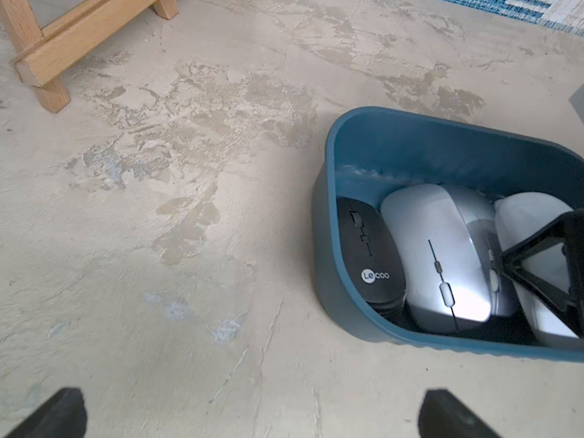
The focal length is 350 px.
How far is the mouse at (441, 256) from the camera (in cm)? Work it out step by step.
Real size ~ 5.0 cm
Opposite edges: (403, 268), (474, 247)
Apparent size = sqrt((474 - 403)**2 + (268 - 247)**2) = 74 px
Distance = focal length * real size / apparent size = 350 * 5.0 / 74 = 23.6 cm
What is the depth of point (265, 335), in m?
0.24
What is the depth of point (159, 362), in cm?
22.1
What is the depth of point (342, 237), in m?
0.26
